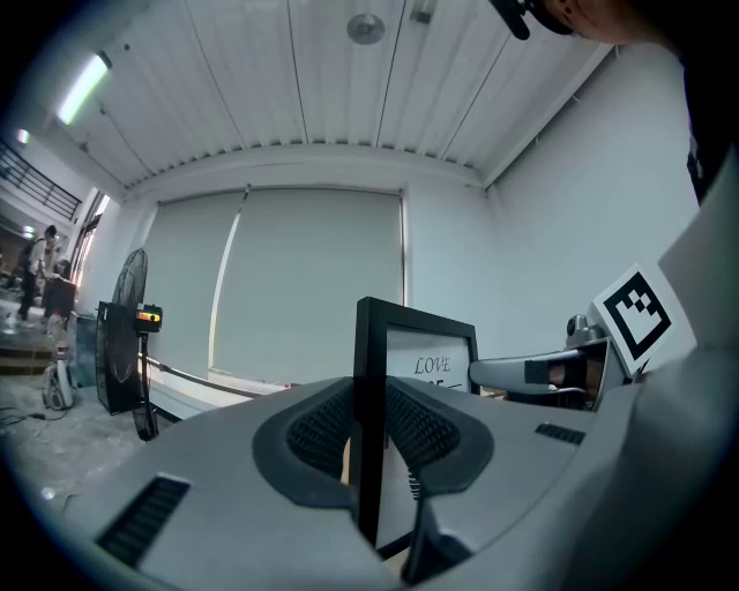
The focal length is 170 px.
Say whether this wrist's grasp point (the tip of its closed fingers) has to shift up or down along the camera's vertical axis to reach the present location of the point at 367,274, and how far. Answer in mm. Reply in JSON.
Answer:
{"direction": "up", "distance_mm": 260}

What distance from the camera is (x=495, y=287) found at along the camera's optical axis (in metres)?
1.794

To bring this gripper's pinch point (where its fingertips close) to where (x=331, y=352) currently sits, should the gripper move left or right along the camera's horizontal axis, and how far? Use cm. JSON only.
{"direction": "left", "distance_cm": 40.0}

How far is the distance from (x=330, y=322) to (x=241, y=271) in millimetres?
1200

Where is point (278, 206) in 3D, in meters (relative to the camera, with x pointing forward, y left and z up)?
(1.935, 1.168, 1.109)

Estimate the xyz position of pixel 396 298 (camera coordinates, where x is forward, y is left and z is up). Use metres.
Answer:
(1.863, -0.278, -0.057)

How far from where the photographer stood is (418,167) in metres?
1.882

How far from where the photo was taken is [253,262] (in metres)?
1.765

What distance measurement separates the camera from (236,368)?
4.991 feet

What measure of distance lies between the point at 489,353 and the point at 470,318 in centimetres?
45.8

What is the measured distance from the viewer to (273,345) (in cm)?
162.6

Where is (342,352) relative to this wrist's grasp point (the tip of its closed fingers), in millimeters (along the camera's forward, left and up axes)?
(1584, 295, -548)

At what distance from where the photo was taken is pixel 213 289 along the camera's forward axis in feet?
5.405

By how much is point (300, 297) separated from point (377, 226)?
3.910 ft

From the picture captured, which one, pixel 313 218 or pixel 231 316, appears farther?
pixel 313 218

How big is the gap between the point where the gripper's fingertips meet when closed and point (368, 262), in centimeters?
184.2

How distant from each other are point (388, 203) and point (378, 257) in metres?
0.792

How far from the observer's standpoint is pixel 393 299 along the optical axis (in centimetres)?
185.9

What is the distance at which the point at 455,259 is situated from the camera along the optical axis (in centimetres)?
179.2

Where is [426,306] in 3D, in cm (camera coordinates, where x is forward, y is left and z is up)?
(164.4, -54.1, -13.0)

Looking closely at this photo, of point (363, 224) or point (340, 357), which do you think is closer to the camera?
point (340, 357)

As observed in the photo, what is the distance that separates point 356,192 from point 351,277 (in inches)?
46.21

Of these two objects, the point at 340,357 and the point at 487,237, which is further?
the point at 487,237

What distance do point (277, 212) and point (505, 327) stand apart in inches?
120.75

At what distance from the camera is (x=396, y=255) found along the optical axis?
6.442 feet
